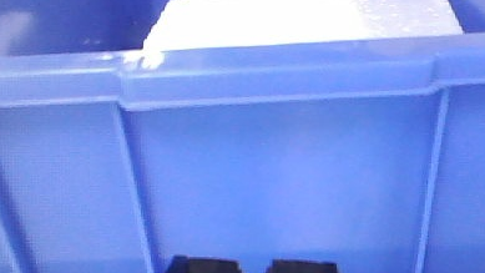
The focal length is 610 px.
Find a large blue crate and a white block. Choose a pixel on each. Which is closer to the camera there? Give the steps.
Large blue crate: pixel (274, 146), depth ~ 27.3 cm
White block: pixel (299, 19), depth ~ 49.4 cm
Depths: 27.3 < 49.4
Answer: large blue crate
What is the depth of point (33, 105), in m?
0.250
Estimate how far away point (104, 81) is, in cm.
23.9
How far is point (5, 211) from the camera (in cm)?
29.5
